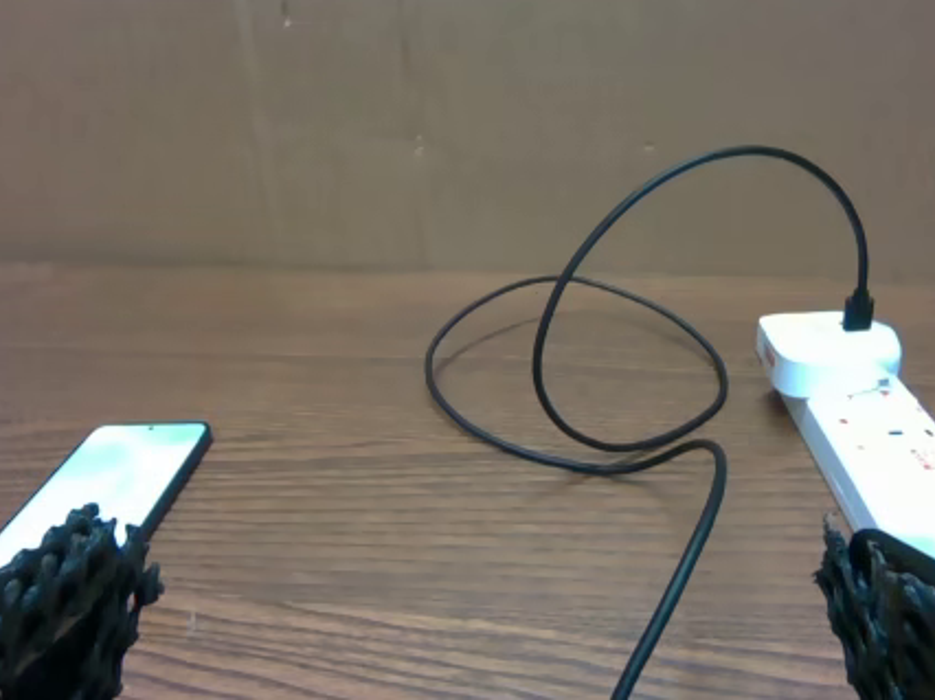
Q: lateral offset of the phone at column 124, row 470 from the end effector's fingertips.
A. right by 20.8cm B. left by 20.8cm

B. left by 20.8cm

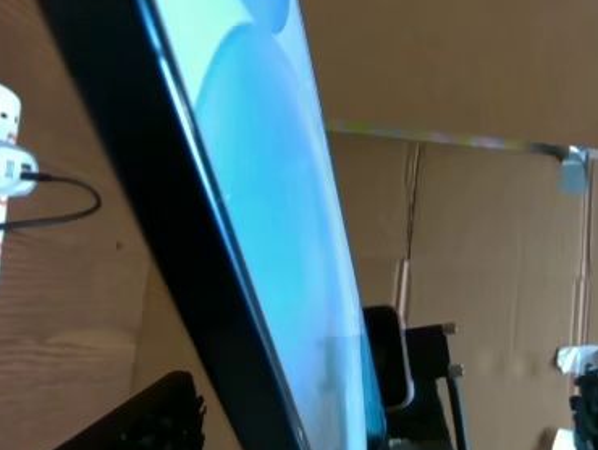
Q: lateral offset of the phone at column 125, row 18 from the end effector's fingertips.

Left by 1.6cm

